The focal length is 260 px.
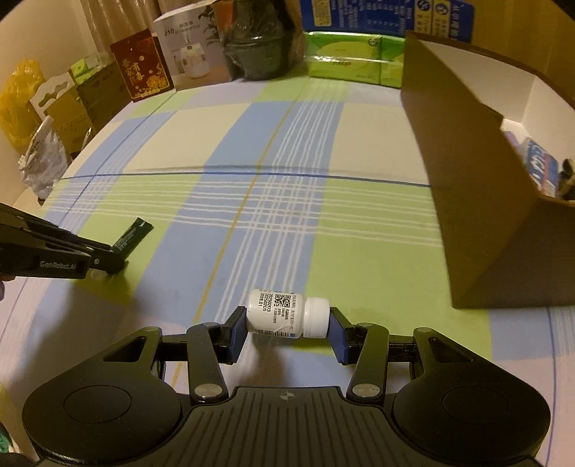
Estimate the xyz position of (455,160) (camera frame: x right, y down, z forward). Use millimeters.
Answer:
(132, -69, 172)

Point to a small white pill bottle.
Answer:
(284, 313)

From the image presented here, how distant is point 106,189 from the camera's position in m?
0.315

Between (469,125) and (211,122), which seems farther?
(211,122)

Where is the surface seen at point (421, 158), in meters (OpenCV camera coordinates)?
(0.154, -0.104, 0.269)

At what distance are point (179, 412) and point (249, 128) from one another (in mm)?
355

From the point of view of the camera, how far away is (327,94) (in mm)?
377

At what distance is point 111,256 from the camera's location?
0.697 feet

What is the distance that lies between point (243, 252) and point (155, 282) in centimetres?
8.4

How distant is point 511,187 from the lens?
0.098 metres

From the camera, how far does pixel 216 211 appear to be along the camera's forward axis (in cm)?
25.8

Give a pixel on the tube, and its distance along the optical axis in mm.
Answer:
(133,235), 243 mm

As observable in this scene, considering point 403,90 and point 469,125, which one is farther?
point 403,90

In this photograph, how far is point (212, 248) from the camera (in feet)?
0.757

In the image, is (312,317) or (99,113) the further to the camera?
(99,113)

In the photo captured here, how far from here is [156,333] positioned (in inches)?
3.38

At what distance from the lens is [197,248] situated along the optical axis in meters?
0.233

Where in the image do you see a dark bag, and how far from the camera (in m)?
(257,46), 0.368 m

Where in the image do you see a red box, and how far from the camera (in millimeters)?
(142, 73), 437 millimeters

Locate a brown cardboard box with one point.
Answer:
(478, 186)

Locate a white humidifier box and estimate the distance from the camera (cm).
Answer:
[185, 50], 39.7 cm

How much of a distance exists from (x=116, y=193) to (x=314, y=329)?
320 mm

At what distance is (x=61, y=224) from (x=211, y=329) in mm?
364
